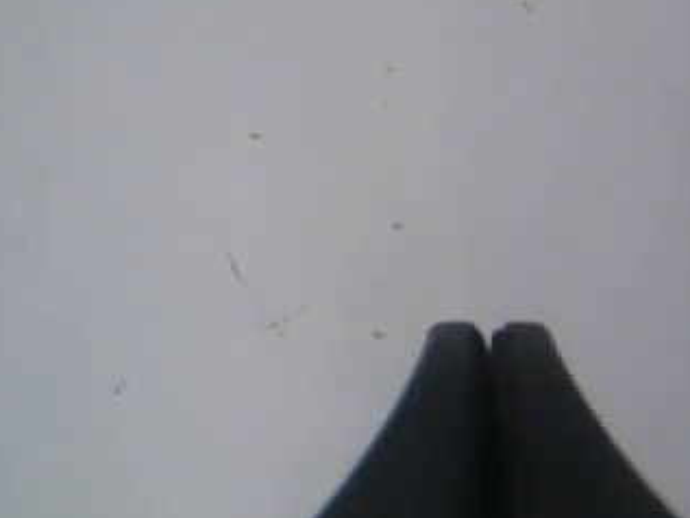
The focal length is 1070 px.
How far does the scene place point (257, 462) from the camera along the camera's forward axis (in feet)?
0.785

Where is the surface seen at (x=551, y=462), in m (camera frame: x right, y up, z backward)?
(0.017, -0.016, -0.087)

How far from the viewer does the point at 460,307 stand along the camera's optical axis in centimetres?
23.1

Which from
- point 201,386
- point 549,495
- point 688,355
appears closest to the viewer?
point 549,495

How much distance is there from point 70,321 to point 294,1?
86 mm

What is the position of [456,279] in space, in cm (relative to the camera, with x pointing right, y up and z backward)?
(2.4, -0.5, -23.1)

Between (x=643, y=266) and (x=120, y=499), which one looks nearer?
(x=643, y=266)

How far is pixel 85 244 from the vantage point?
0.247m

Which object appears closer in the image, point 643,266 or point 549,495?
point 549,495

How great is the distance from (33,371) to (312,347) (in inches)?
2.42

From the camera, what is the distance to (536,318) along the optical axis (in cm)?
22.8

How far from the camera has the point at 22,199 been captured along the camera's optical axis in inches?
9.87

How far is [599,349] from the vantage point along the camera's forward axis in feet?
0.738

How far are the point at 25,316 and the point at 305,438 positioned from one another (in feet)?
0.223

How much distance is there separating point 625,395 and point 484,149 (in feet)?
0.195

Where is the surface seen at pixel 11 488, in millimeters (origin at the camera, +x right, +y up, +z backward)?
(-70, -48, -250)

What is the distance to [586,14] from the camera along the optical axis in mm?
226

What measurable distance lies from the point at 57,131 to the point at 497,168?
0.326 ft

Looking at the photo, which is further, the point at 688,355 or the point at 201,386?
the point at 201,386

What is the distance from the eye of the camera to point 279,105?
0.785 feet

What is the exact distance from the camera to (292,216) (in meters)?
0.238

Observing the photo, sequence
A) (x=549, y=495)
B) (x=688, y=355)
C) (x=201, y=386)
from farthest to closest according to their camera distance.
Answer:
1. (x=201, y=386)
2. (x=688, y=355)
3. (x=549, y=495)

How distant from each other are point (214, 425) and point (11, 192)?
6.9cm
